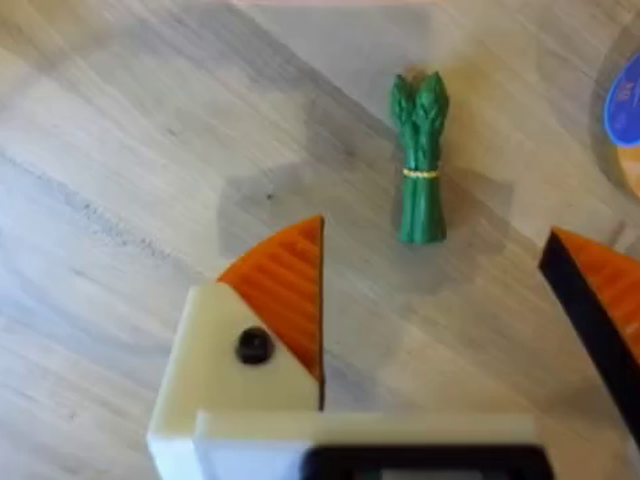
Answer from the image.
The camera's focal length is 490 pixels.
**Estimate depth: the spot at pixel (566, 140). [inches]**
It's roughly 12.3 in from the lens.

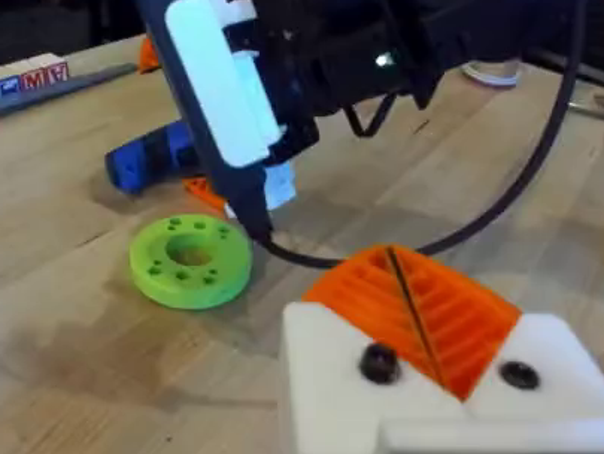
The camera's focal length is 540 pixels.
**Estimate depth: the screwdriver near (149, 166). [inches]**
It's roughly 18.3 in from the lens.

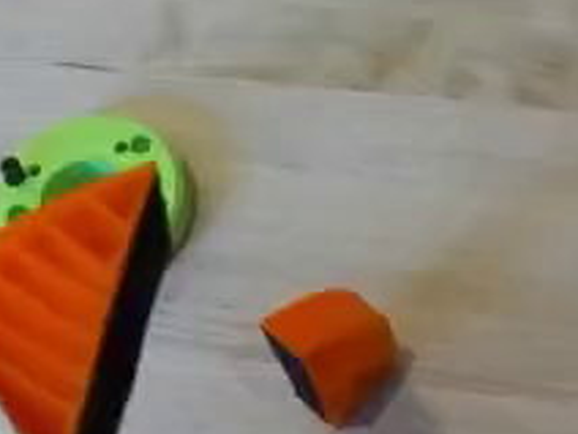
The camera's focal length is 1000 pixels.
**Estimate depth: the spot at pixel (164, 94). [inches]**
It's roughly 19.4 in from the lens.

